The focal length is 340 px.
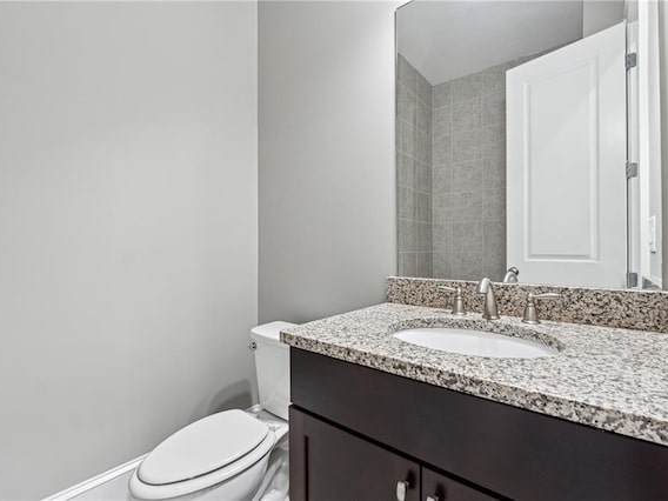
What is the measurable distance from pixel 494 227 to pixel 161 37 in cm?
158

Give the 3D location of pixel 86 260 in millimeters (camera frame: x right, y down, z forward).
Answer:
(-917, 37, 1326)

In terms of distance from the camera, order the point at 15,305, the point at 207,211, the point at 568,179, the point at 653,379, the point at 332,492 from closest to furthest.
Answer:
the point at 653,379
the point at 332,492
the point at 568,179
the point at 15,305
the point at 207,211

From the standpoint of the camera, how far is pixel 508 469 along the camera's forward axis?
21.2 inches

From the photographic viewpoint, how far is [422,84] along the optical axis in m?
1.30

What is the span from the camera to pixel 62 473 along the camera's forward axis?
1291mm

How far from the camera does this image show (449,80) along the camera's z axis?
123cm

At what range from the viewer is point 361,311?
1.18 m

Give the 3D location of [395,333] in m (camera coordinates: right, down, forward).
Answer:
(0.18, 0.24, 1.00)

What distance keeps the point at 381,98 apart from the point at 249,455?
1397 mm

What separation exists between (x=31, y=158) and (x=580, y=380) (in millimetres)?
1652

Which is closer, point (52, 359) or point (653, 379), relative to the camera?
point (653, 379)

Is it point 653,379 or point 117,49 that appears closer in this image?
point 653,379

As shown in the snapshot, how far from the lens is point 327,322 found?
996 mm

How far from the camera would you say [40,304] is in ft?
4.05

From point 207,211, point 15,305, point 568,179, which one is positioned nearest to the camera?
point 568,179

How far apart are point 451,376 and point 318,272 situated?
3.56ft

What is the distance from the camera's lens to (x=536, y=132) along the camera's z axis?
3.46 ft

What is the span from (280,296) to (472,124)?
1.20 metres

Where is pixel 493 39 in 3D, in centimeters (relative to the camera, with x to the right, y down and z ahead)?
(55, -73, 115)

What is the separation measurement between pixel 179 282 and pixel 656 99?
179 cm

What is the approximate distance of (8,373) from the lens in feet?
3.88

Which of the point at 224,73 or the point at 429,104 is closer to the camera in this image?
the point at 429,104
